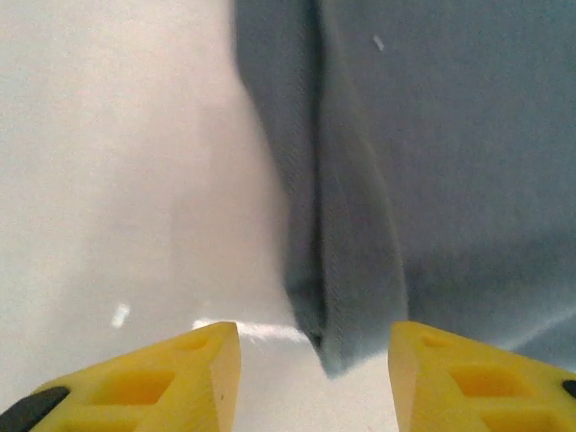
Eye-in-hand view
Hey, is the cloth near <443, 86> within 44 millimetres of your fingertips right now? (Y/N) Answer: N
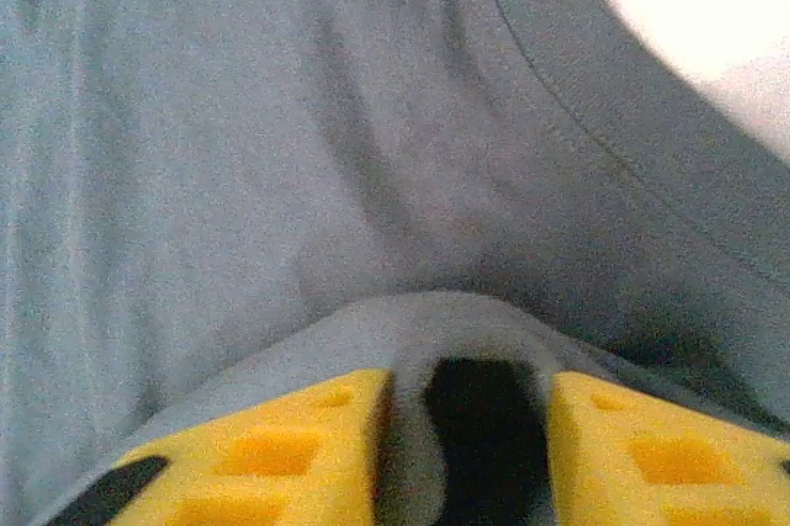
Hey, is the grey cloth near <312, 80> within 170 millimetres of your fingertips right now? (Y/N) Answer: Y
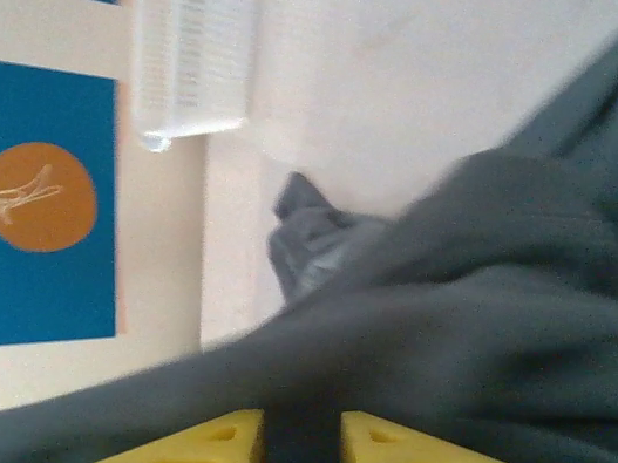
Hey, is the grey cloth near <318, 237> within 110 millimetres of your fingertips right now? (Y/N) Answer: N
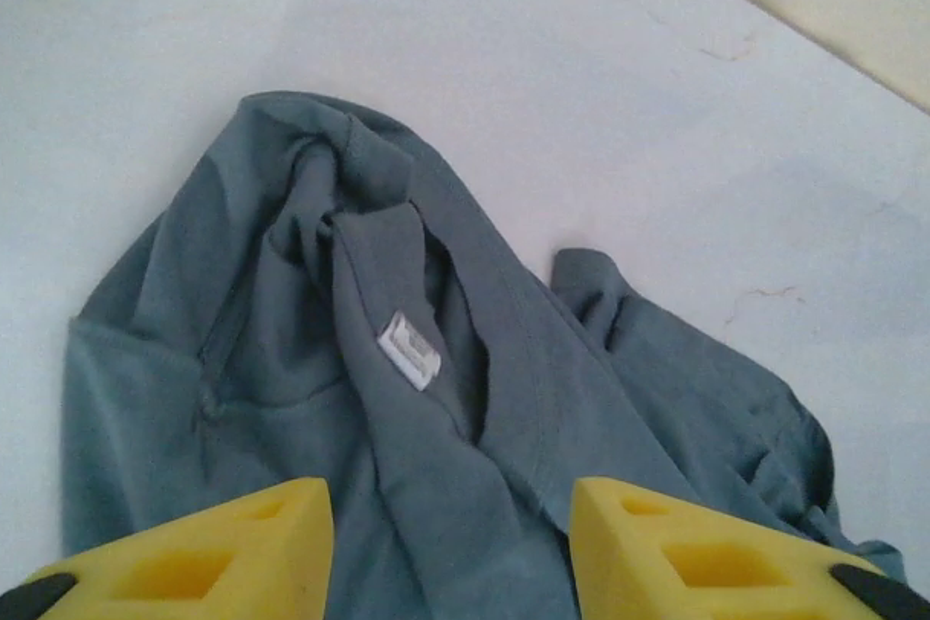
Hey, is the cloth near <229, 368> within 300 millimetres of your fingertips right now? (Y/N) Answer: Y
